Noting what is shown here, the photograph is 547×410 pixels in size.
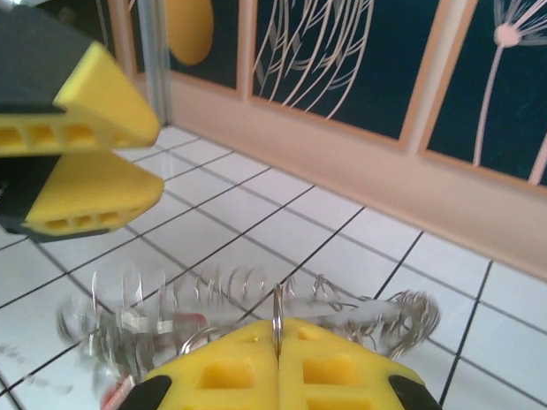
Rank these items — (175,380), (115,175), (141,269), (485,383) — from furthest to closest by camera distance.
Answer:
(141,269)
(485,383)
(115,175)
(175,380)

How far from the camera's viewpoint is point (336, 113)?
604 millimetres

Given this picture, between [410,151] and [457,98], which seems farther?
[410,151]

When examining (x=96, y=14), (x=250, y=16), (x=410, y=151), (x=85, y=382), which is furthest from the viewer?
(x=96, y=14)

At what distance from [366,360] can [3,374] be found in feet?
1.21

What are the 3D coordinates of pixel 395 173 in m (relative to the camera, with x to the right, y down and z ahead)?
(0.201, -0.052, 0.577)

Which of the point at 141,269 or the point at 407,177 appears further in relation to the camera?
the point at 407,177

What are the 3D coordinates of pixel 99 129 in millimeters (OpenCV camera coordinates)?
(-64, -28, 127)

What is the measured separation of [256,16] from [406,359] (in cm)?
59.1

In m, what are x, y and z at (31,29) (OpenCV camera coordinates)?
(-0.087, -0.063, 0.125)

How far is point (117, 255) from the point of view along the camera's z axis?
44.2 centimetres

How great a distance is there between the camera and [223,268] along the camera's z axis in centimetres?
43.9

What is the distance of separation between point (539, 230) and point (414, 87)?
264mm

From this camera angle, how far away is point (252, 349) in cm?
7.3

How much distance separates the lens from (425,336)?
1.190 ft

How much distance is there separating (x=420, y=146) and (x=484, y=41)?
0.16 m

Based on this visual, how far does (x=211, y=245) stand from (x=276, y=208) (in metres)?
0.14

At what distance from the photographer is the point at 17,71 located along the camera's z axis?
11.4cm

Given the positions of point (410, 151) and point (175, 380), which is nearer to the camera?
point (175, 380)

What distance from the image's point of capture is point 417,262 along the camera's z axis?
47.8 centimetres

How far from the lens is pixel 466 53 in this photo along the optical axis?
17.98 inches

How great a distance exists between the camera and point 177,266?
43.5 centimetres

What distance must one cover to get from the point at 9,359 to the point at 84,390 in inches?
3.25
